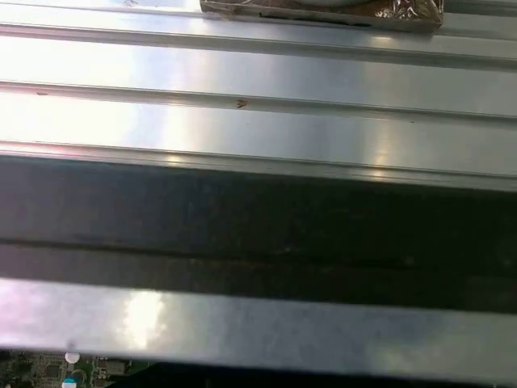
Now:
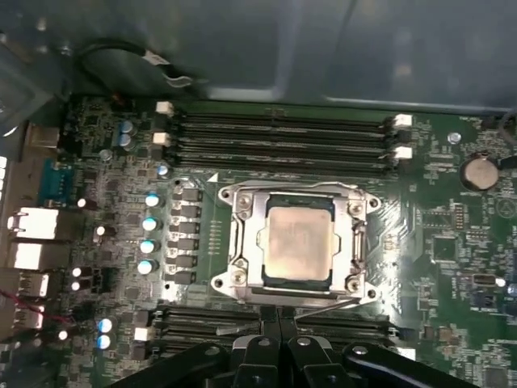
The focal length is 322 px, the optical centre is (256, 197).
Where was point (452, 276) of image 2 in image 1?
out of view
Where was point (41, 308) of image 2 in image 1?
out of view
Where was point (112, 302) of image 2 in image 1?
out of view
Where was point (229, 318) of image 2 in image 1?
out of view
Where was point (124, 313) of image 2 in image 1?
out of view
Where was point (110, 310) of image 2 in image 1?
out of view
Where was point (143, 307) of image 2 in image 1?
out of view
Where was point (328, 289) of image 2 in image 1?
out of view
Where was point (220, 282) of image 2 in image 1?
out of view
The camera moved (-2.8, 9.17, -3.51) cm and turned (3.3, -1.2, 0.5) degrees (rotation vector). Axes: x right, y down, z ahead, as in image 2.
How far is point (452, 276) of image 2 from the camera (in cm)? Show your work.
Match in image 1: out of view, so can't triangulate
Estimated depth ≈ 19.6 cm
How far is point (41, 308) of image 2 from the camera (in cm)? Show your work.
Match in image 1: out of view, so can't triangulate
Estimated depth ≈ 18.3 cm
